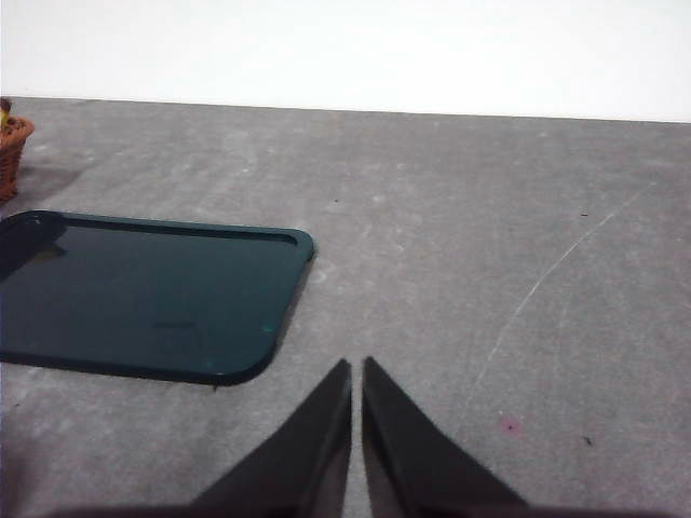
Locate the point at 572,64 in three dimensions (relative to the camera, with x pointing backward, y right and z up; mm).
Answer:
(-623, 278, 247)

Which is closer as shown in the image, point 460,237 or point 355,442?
point 355,442

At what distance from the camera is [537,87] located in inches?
25.37

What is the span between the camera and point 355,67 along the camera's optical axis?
661 mm

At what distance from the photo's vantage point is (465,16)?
2.005ft

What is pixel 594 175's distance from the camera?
0.511 m

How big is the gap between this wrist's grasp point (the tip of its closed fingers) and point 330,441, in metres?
0.038

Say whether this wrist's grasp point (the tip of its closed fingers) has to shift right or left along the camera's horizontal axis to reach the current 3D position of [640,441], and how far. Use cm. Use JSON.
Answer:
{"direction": "right", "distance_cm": 14.1}

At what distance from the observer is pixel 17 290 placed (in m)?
0.340

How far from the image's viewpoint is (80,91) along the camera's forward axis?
0.731 metres

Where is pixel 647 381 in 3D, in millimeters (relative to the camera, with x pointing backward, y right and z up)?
(-275, 165, -70)

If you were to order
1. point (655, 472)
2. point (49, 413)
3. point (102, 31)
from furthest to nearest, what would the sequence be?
point (102, 31), point (49, 413), point (655, 472)

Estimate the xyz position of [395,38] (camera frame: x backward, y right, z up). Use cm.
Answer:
(-63.5, 5.4, 28.5)

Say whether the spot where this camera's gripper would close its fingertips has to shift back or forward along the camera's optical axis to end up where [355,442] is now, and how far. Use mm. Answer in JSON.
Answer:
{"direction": "forward", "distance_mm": 118}

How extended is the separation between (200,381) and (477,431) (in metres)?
0.152

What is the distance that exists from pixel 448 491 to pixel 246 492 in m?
0.028

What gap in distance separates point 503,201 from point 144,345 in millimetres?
332

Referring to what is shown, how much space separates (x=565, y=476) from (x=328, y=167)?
38.3cm

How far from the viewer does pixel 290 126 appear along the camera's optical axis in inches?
25.31

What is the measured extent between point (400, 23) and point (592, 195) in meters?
0.333

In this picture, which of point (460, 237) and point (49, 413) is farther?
point (460, 237)

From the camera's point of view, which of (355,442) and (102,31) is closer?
(355,442)

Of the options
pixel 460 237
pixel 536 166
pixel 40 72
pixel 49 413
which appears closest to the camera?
pixel 49 413

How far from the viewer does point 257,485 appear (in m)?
0.071

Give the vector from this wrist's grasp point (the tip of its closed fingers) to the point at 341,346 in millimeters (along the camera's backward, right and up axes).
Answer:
(-174, -9, -25)

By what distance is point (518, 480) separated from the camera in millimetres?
225

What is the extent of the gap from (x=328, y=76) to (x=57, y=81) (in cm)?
41.1
